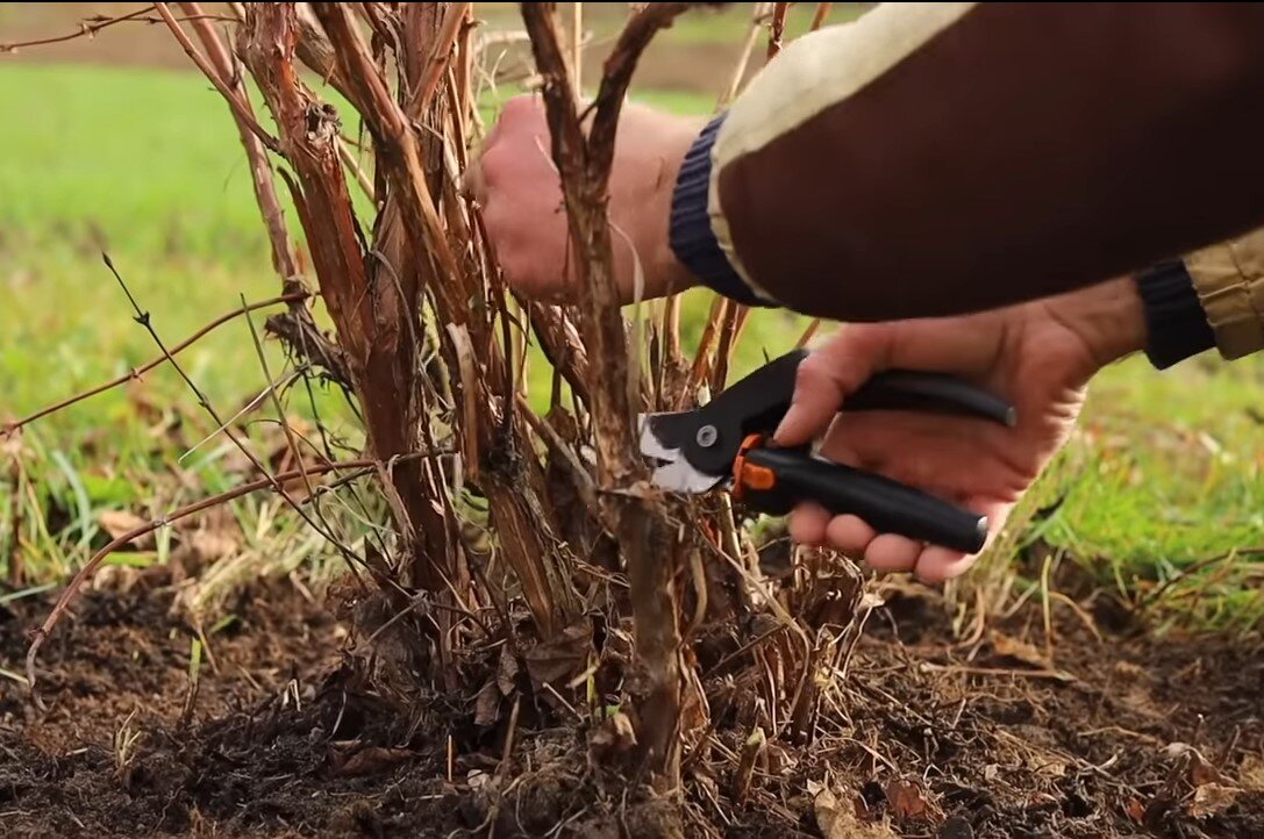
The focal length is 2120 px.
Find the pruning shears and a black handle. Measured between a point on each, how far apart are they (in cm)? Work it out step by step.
Pruning shears: at (799, 468), depth: about 105.4 cm
Black handle: at (857, 496), depth: about 104.8 cm
Offset across the image: about 3.1 cm
Depth offset = 105.4 - 104.8 = 0.6 cm
Distance = sqrt(offset across the image^2 + depth offset^2) = sqrt(3.1^2 + 0.6^2) = 3.2 cm
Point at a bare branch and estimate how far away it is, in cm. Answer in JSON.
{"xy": [168, 521], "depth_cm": 112.4}
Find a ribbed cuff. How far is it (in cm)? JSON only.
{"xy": [698, 222], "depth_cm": 97.7}
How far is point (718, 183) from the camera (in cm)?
96.1
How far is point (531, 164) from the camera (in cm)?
104.7
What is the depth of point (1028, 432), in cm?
112.4
